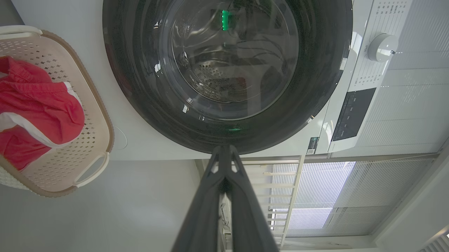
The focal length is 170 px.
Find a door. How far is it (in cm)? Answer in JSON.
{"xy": [315, 87], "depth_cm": 37.5}
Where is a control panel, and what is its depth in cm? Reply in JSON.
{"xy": [350, 112], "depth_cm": 45.5}
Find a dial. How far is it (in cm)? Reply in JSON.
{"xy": [382, 47], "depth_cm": 35.1}
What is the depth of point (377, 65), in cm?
38.6
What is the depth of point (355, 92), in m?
0.423
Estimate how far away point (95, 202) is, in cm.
56.0
